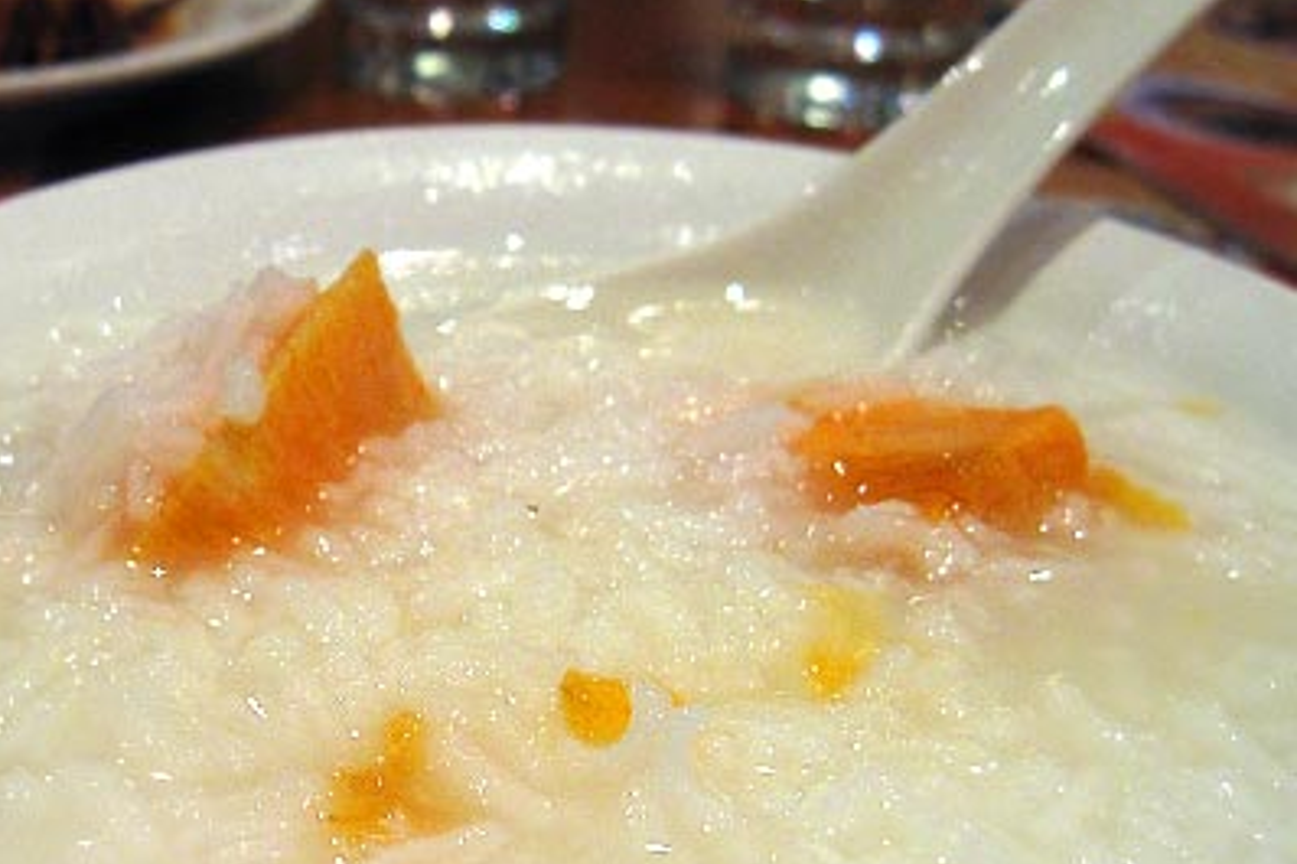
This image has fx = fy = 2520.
Query: Can you tell how far the orange sweet potato chunk @ (x=291, y=428) is from the camera?
Result: 26.0 cm
